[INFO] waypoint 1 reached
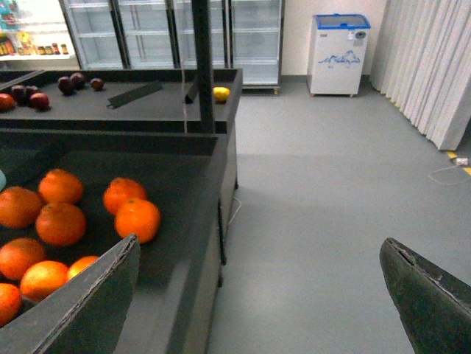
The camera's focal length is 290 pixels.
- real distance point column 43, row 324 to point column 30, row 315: 0.5 cm
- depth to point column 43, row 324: 6.2 cm
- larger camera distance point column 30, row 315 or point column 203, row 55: point column 203, row 55
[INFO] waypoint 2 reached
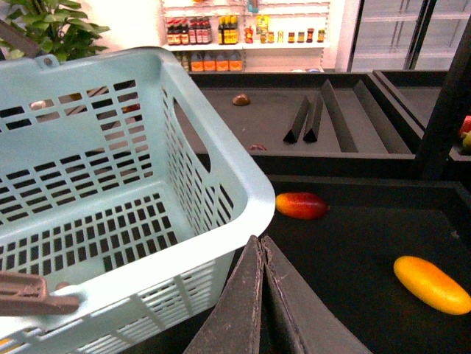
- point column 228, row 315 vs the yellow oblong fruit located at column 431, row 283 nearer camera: point column 228, row 315
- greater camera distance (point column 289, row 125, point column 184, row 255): point column 289, row 125
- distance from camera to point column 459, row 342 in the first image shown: 6.9 cm
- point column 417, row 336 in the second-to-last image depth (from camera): 8.2 cm
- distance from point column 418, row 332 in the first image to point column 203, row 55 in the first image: 88.9 cm
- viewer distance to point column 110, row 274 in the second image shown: 15.0 cm
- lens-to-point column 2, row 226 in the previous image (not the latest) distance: 68.2 cm
